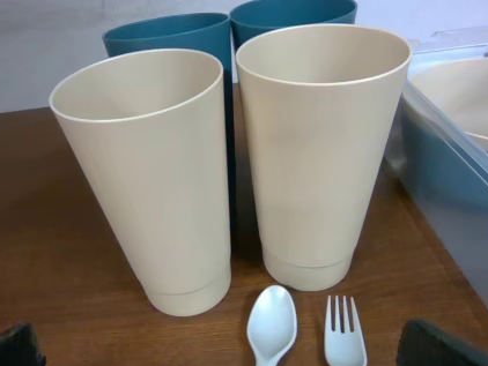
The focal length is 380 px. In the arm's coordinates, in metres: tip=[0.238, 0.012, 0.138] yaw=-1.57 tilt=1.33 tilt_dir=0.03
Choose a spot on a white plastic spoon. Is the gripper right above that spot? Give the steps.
White plastic spoon: at (272, 322)
Where the gripper would land: below the picture
Gap right in the picture ≈ 0.019 m
Gap up in the picture ≈ 0.096 m
Picture right, in the arm's axes = (cos(yaw), sin(yaw)) = (cos(-1.57), sin(-1.57)) = (0.001, -1.000)
Picture up, in the arm's axes = (-sin(yaw), cos(yaw)) = (1.000, 0.001)
Move = gap right * picture right + gap up * picture up = 0.019 * (0.001, -1.000) + 0.096 * (1.000, 0.001) = (0.096, -0.019) m
Goal = tip + move = (0.238, 0.012) + (0.096, -0.019) = (0.334, -0.007) m
Length of the move = sqrt(0.096^2 + (-0.019)^2) = 0.098 m
Lined up (within 0.02 m)? 0.098 >= 0.02, so no
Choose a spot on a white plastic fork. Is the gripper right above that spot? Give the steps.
White plastic fork: at (344, 336)
Where the gripper would land: below the picture
Gap right in the picture ≈ 0.066 m
Gap up in the picture ≈ 0.085 m
Picture right, in the arm's axes = (cos(yaw), sin(yaw)) = (cos(-1.57), sin(-1.57)) = (0.001, -1.000)
Picture up, in the arm's axes = (-sin(yaw), cos(yaw)) = (1.000, 0.001)
Move = gap right * picture right + gap up * picture up = 0.066 * (0.001, -1.000) + 0.085 * (1.000, 0.001) = (0.085, -0.066) m
Goal = tip + move = (0.238, 0.012) + (0.085, -0.066) = (0.323, -0.054) m
Length of the move = sqrt(0.085^2 + (-0.066)^2) = 0.108 m
Lined up (within 0.02 m)? 0.108 >= 0.02, so no
